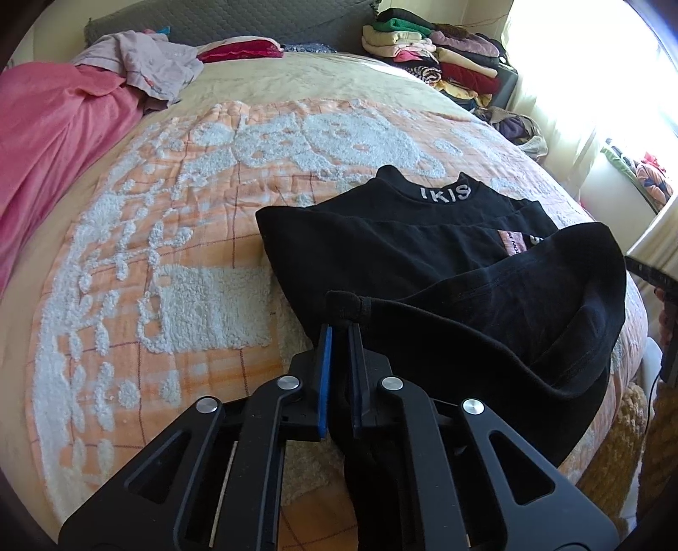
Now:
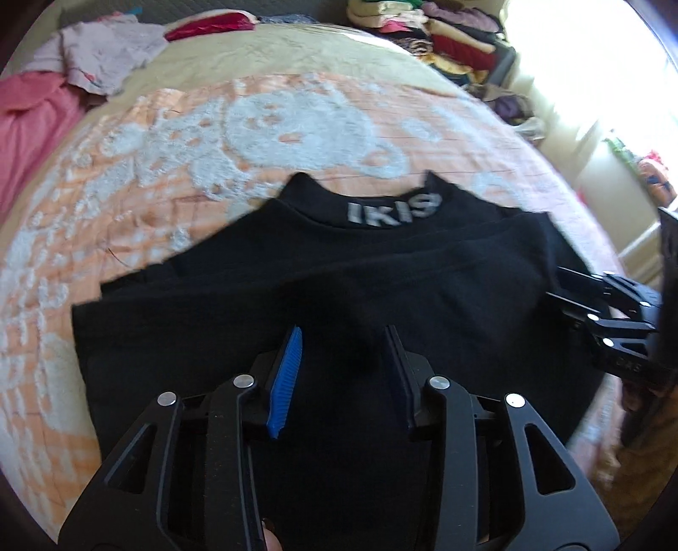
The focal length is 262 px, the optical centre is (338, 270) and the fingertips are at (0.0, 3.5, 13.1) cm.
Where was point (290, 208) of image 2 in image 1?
[389, 185]
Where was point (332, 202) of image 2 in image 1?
[411, 185]
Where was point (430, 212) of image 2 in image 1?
[469, 197]
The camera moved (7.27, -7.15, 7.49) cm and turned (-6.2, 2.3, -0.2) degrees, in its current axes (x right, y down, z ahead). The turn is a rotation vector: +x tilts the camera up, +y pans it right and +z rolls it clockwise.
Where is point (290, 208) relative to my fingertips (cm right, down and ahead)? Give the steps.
In image 1: (389, 185)
Lens distortion: too large to triangulate
Estimated depth ≈ 16.6 cm
Right of the camera ≈ -3.2 cm
Down from the camera ≈ -4.0 cm
Offset = (right, down, depth) - fingertips = (-3.2, -4.0, 16.6) - (0.0, 3.5, 13.1) = (-3.2, -7.5, 3.5) cm
Between the fingers? no
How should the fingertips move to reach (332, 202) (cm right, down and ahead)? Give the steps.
In image 1: (411, 185)
Lens distortion: too large to triangulate
Estimated depth ≈ 18.2 cm
Right of the camera = (x - centre x) * depth / focal length = (332 - 338) * 18.2 / 262 = -0.4 cm
Down from the camera = (y - centre y) * depth / focal length = (202 - 270) * 18.2 / 262 = -4.7 cm
Offset = (right, down, depth) - fingertips = (-0.4, -4.7, 18.2) - (0.0, 3.5, 13.1) = (-0.4, -8.2, 5.1) cm
Between the fingers? no
